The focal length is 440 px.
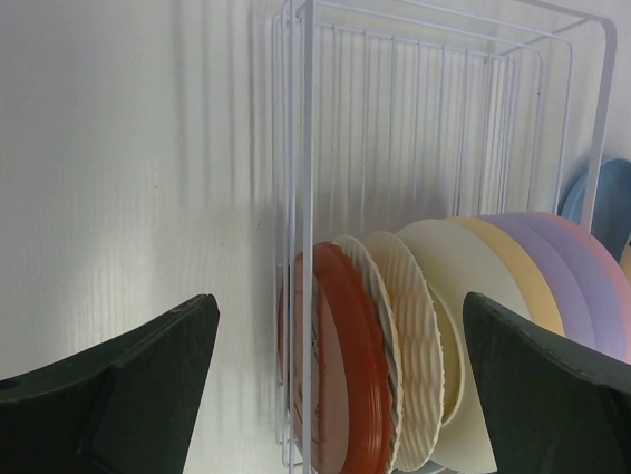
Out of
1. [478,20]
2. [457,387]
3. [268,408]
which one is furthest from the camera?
[478,20]

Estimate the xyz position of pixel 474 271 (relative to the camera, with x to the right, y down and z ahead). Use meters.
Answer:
(0.104, 0.023, 0.280)

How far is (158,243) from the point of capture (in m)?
0.336

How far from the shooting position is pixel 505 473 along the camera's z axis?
10.3cm

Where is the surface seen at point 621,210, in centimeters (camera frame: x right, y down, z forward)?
(45.2, -4.0, 61.8)

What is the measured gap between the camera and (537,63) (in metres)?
0.495

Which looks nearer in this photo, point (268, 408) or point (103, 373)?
point (103, 373)

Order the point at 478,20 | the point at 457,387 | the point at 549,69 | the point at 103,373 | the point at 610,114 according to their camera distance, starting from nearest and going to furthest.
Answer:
the point at 103,373 < the point at 457,387 < the point at 478,20 < the point at 549,69 < the point at 610,114

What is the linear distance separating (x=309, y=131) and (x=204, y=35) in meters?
0.108

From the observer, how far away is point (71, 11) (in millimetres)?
285

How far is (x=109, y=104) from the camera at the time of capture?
11.98 inches

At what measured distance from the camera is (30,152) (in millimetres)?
289

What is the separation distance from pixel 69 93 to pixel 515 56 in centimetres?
43.7

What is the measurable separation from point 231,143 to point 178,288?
0.399ft

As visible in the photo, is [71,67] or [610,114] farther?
[610,114]

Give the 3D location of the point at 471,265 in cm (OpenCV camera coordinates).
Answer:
(10.3, 1.9, 28.3)

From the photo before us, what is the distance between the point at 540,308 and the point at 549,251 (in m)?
0.057

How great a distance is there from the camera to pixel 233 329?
376 mm

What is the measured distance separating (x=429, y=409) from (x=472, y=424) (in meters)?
0.039

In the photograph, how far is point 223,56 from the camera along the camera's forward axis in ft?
1.092

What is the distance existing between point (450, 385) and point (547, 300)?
8.5cm

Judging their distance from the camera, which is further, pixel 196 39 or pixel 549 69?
pixel 549 69

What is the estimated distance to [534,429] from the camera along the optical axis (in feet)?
0.277
